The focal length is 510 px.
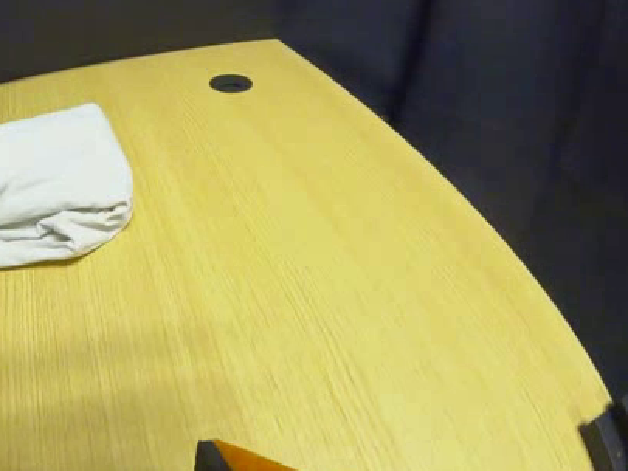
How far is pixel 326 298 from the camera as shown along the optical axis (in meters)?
0.380

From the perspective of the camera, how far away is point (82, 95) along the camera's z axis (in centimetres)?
54.3

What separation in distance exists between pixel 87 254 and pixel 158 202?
89 millimetres

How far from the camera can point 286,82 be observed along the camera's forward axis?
2.026ft

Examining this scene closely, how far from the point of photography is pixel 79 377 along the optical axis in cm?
29.3

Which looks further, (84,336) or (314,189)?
(314,189)

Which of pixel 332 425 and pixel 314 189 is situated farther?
pixel 314 189

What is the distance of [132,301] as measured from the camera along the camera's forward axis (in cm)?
34.8

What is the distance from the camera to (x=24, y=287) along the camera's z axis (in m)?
0.337

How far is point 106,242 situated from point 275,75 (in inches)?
14.47

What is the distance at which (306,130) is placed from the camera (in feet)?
1.770

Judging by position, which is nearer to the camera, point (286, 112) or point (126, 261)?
point (126, 261)

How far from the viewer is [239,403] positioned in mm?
305

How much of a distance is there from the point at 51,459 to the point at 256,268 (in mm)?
220

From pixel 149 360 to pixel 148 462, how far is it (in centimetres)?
8.3

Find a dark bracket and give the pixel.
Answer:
(617, 439)

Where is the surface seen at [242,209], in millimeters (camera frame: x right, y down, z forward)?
(-64, -25, 439)

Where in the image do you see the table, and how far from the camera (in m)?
(245, 323), 0.352 m

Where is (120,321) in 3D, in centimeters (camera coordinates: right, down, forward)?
(-13.7, 7.2, 33.3)
